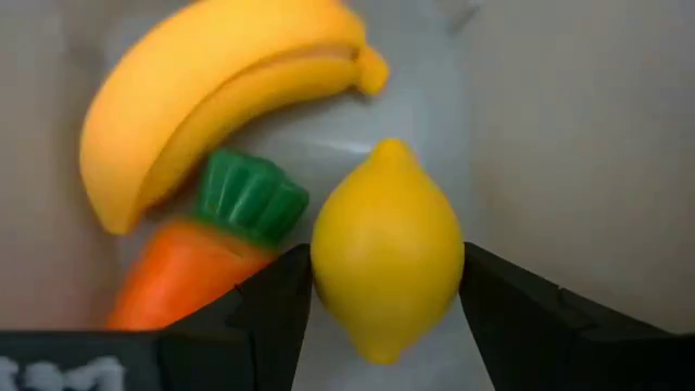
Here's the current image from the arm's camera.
Exchanging the lemon at pixel (388, 261) with the carrot at pixel (186, 270), does the lemon at pixel (388, 261) travel toward the image's right or left side? Left
Turn this picture upside down. Is the banana at pixel (206, 80) then on the right or left of the lemon at pixel (388, 261)? Right
If a gradient fades the image to black at its bottom edge, which of the banana at pixel (206, 80) or the carrot at pixel (186, 270) would be dimmed more? The carrot
Which vertical edge of the frame is the closest one to the banana at pixel (206, 80), left or right? Left
